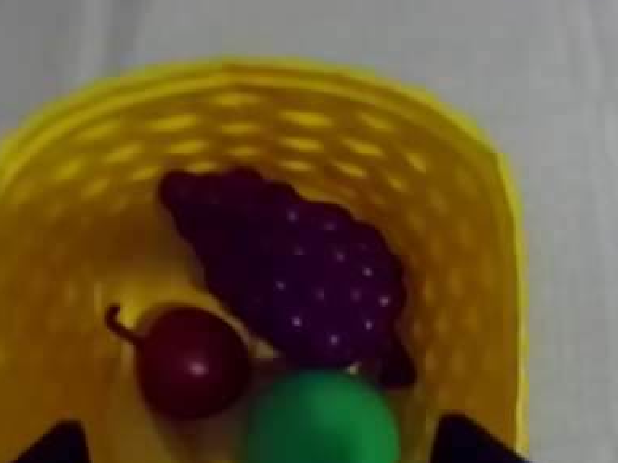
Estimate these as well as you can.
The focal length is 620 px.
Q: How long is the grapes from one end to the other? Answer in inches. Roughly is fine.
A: Roughly 5 in.
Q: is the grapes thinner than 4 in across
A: Yes.
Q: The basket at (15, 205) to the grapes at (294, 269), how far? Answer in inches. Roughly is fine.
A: Roughly 5 in.
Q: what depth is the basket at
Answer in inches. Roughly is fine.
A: Roughly 9 in.
